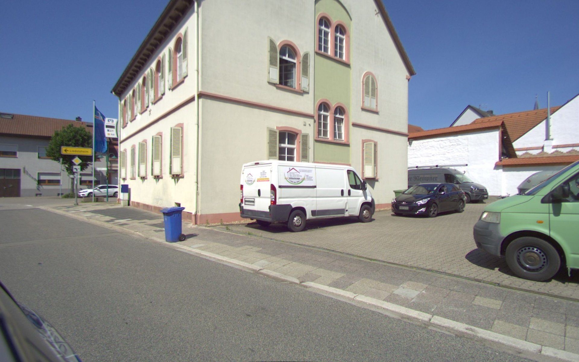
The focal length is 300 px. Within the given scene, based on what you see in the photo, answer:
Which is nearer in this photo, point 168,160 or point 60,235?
point 60,235

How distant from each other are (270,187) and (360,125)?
8.69m

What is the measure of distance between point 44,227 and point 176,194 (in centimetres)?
500

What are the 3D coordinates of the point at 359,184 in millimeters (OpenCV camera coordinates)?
(2808, 148, 11257)

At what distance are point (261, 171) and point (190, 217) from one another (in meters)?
3.53

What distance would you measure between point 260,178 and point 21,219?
44.3ft

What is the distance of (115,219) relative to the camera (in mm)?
13273

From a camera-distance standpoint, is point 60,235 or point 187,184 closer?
point 60,235

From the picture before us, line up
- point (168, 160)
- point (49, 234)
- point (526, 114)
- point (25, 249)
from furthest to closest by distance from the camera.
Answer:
point (526, 114) > point (168, 160) > point (49, 234) > point (25, 249)

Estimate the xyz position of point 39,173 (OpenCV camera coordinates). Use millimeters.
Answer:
(-28853, -684, 35357)

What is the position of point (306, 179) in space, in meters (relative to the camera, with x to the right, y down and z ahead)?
(0.68, -0.01, 9.63)

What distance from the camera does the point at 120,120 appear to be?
2283 cm

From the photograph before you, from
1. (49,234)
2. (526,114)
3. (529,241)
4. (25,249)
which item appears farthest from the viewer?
(526,114)

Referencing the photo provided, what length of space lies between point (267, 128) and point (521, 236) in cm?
916

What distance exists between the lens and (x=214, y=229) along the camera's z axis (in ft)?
32.9

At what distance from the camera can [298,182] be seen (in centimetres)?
937

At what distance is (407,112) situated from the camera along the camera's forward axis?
1889cm

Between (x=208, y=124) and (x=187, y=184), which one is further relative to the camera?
(x=187, y=184)

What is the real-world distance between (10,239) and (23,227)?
366 cm

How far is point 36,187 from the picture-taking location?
1384 inches

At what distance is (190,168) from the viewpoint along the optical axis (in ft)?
36.8

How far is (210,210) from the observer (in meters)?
10.7

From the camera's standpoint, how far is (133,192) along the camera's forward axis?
1878 centimetres
